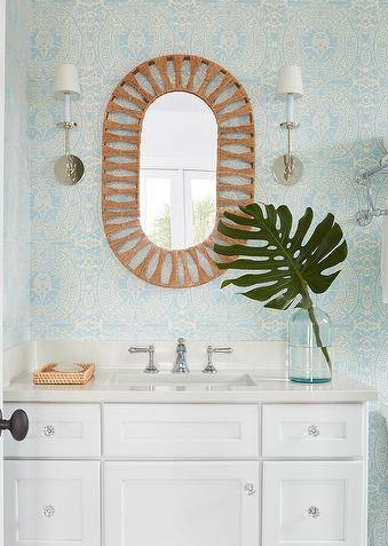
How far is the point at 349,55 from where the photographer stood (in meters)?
2.49

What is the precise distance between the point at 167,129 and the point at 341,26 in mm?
746

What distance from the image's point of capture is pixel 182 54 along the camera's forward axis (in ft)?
8.08

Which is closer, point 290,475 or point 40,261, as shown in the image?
point 290,475

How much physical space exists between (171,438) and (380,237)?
1.14 m

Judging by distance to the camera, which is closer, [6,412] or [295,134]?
[6,412]

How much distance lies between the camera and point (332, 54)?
2487 millimetres

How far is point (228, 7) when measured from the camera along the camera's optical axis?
248 cm

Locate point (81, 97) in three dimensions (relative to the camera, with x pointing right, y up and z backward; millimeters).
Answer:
(-414, 643, -2455)

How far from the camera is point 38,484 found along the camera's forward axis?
187cm

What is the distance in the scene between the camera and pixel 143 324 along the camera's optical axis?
2.42m

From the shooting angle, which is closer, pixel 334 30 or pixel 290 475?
pixel 290 475

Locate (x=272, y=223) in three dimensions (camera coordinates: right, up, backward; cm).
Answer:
(26, 16, -214)

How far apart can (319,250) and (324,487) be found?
0.74 m

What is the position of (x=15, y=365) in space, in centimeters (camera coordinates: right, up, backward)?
(-59, -31, -215)

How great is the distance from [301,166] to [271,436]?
40.6 inches

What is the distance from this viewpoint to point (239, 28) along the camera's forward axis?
2.48 m

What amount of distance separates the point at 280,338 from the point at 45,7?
4.88 ft

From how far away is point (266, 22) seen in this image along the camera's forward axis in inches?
97.7

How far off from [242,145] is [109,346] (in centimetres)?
89

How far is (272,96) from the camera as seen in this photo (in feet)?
8.09
